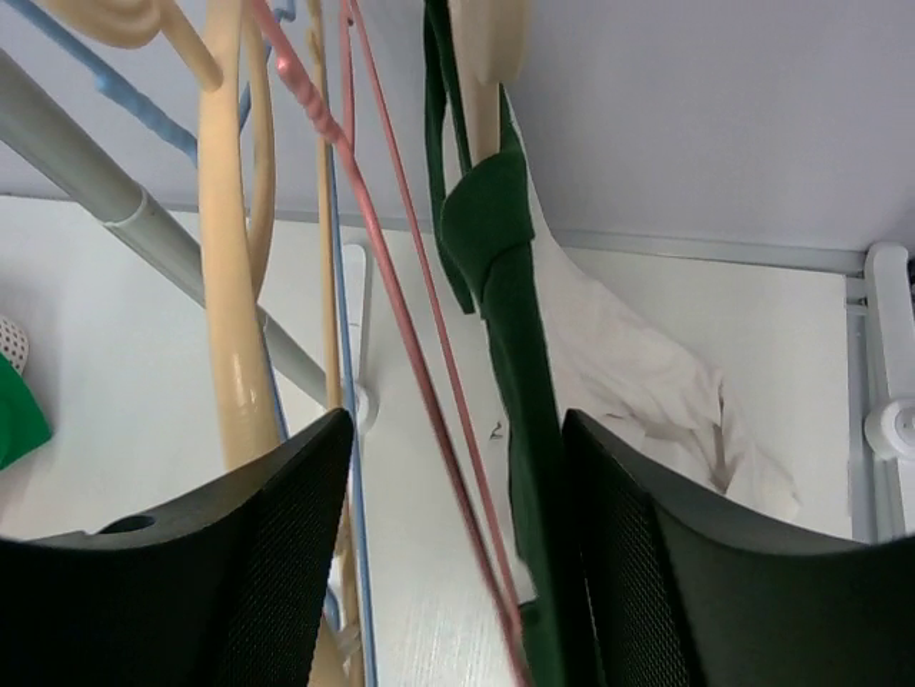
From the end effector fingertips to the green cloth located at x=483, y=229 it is 4.8 cm.
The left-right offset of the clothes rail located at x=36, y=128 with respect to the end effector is 12.9 cm to the left.
